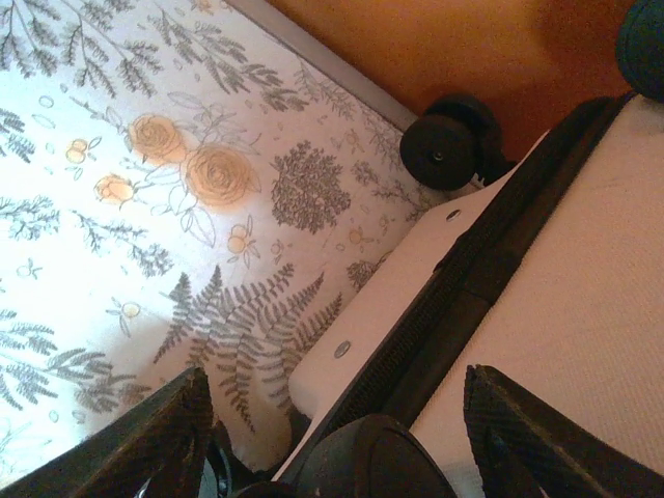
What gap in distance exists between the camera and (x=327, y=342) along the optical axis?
242 millimetres

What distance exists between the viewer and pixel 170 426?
74 millimetres

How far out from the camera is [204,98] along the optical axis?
25.2 cm

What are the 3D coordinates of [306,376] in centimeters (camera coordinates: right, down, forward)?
(-1.5, 7.1, 22.6)

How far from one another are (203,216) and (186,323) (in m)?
0.062

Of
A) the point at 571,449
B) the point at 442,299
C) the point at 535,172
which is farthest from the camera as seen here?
the point at 535,172

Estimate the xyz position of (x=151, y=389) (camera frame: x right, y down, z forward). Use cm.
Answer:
(-9.5, 7.4, 21.1)

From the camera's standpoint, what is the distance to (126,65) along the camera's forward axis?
0.771 ft

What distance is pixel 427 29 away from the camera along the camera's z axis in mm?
277

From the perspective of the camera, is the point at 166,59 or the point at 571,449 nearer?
the point at 571,449

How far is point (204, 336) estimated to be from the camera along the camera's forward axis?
0.227m

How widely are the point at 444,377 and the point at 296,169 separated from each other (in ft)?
0.532

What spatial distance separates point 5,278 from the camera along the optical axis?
0.634 feet

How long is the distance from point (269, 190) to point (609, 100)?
0.703 feet

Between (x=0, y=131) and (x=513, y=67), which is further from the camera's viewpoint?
(x=513, y=67)

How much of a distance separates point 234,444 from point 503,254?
6.91 inches

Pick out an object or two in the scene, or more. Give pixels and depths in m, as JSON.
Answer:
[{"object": "wheel", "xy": [441, 140], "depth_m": 0.279}]

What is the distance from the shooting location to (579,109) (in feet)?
0.794
